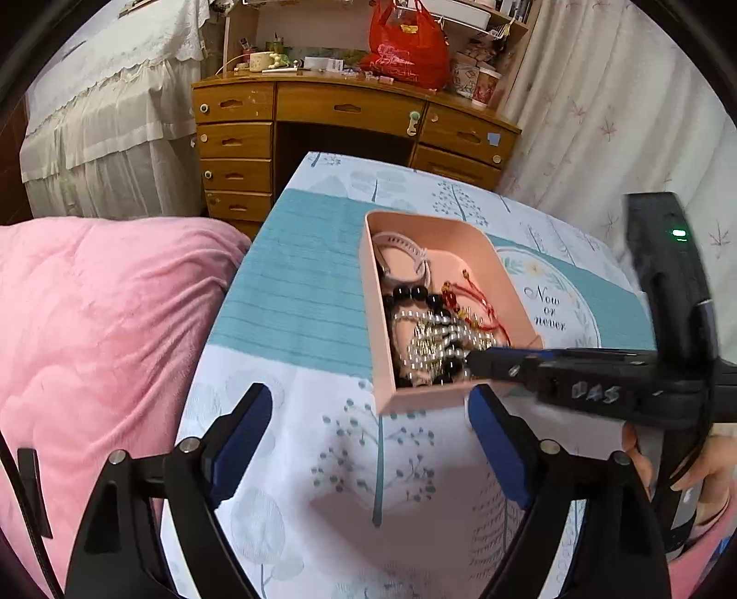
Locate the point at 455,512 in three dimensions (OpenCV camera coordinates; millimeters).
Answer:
(62, 140, 155)

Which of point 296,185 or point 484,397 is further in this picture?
point 296,185

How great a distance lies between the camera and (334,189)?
350 millimetres

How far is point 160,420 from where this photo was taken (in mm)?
287

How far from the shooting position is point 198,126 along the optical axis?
0.745 metres

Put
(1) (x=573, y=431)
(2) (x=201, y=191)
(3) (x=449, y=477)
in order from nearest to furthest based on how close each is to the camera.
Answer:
(3) (x=449, y=477)
(1) (x=573, y=431)
(2) (x=201, y=191)

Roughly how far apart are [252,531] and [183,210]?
1283 mm

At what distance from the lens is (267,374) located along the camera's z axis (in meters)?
0.195

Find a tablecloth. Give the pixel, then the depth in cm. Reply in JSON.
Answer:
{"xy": [294, 285], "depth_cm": 24.7}

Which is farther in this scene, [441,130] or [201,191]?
[201,191]

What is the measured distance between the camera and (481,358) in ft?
0.555

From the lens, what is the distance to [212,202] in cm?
104.1

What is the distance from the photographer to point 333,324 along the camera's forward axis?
230 millimetres

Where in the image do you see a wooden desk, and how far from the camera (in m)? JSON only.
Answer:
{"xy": [350, 109], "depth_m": 0.748}

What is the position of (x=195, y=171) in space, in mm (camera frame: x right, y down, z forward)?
(-744, -611, 951)

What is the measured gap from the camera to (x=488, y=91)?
2.529 feet

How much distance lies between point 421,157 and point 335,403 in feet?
3.067

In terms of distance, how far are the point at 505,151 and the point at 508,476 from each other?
3.474 ft

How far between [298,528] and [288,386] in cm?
10.1

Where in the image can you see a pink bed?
(93, 323)
